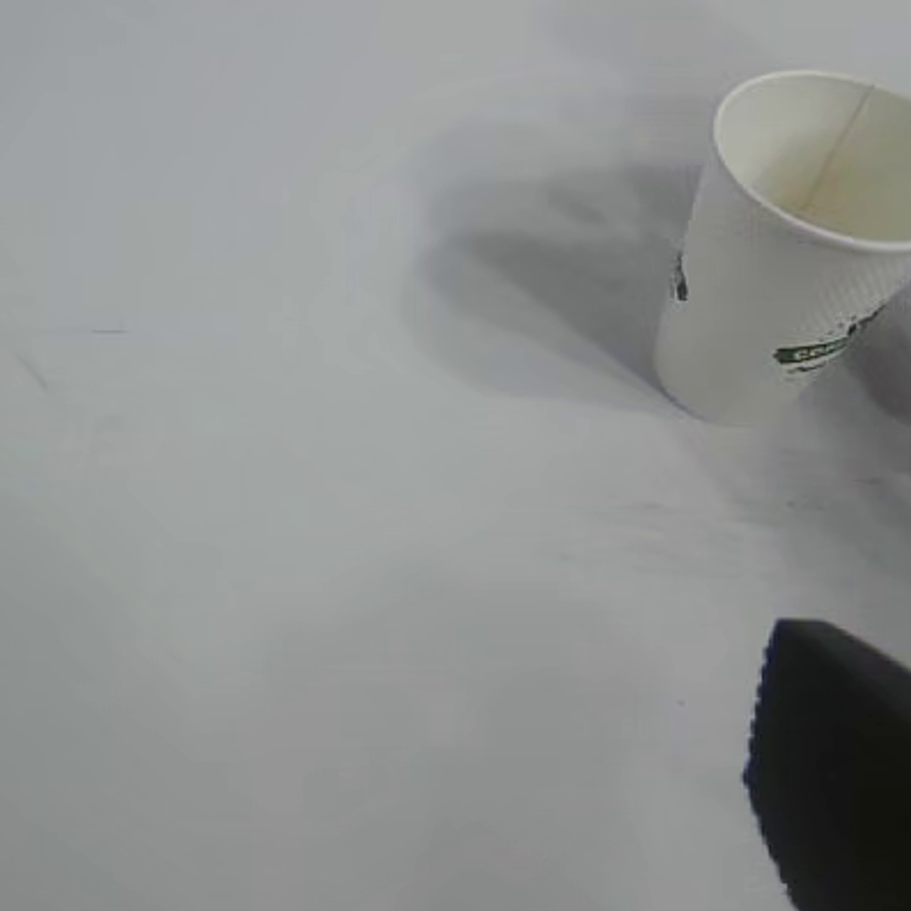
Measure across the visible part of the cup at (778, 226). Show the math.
True size: about 7.8 cm
Opposite edges: (712, 159), (868, 318)
Size in the image = sqrt((868 - 712)^2 + (318 - 159)^2) = 223 px
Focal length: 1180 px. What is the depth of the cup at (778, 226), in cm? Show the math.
Distance from the camera = focal length * true size / size in the image = 1180 * 7.8 / 223 = 41.3 cm
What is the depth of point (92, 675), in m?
0.387
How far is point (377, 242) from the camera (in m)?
0.527
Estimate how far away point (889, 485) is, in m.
0.467
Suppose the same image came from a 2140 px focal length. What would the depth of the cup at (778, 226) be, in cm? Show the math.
Distance from the camera = focal length * true size / size in the image = 2140 * 7.8 / 223 = 74.9 cm
